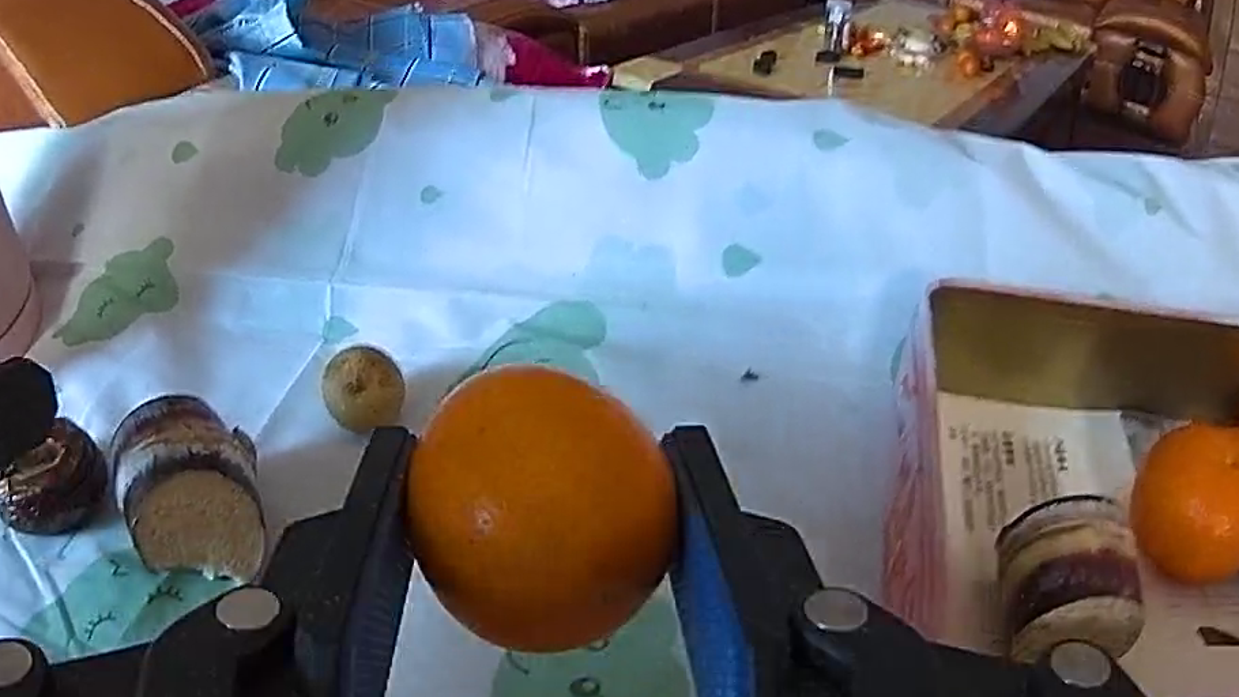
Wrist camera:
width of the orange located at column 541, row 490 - 36 millimetres.
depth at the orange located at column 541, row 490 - 95 millimetres.
